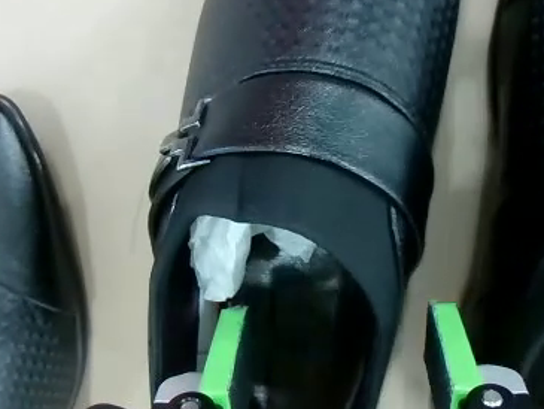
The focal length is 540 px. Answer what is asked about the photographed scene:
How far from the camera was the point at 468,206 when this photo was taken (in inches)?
8.18

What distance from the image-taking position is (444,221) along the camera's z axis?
0.21 metres

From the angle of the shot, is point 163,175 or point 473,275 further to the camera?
point 473,275

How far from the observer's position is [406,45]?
0.461ft

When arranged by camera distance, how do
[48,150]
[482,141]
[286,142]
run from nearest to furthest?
[286,142] → [482,141] → [48,150]

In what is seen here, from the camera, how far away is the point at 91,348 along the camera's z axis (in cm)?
24.3

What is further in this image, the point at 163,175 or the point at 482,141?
the point at 482,141

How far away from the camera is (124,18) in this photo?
0.21 m

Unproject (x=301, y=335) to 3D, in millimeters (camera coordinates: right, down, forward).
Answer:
(7, 33, 136)

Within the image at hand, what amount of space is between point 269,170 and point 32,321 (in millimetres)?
143

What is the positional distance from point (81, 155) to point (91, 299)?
65 millimetres

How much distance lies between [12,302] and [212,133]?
0.422 feet

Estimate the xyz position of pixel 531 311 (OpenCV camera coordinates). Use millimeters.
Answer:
(66, 28, 127)

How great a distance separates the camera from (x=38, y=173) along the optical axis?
0.21m

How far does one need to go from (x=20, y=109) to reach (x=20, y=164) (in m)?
0.04

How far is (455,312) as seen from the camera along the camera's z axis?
127 mm

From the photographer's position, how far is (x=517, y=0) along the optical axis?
0.17 metres

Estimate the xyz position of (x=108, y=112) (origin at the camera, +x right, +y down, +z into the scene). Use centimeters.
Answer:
(-7.0, -3.8, 22.0)

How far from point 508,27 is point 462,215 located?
0.08 m

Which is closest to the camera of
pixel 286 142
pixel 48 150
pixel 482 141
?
pixel 286 142

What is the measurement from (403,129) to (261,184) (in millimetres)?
41

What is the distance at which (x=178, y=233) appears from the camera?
13.0 cm
